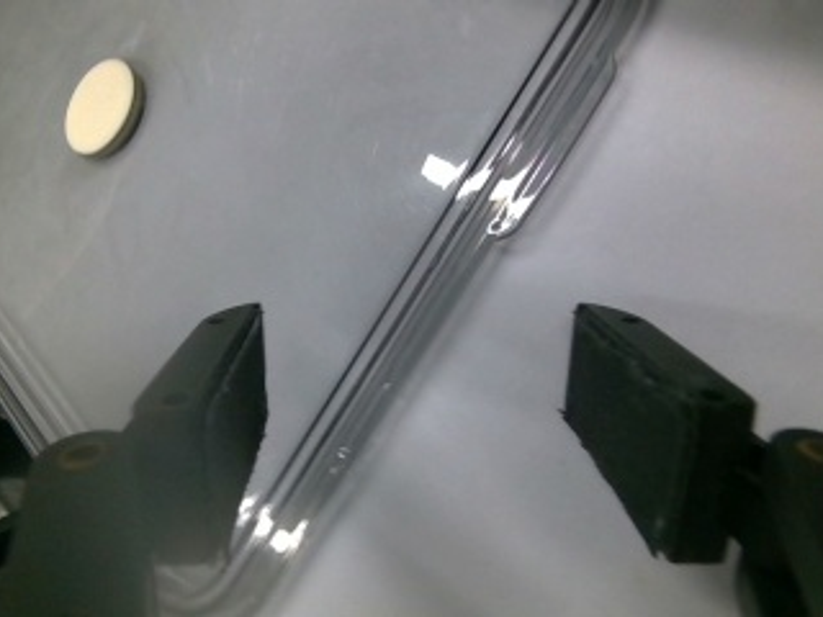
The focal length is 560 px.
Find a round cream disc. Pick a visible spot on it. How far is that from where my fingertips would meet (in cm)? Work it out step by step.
Where the fingertips would meet: at (413, 340), depth ≈ 11.2 cm
Round cream disc: at (106, 98), depth ≈ 19.1 cm
Ahead = object depth − fingertip depth = 19.1 − 11.2 = 7.9 cm
Right of the fingertips ≈ -9.9 cm
Down from the fingertips ≈ -7.8 cm
Distance = √(ahead² + right² + down²) = √(7.9² + (-9.9)² + (-7.8)²) = 14.9 cm
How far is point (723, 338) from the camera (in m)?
0.096
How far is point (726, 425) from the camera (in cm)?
6.4
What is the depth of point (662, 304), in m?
0.102
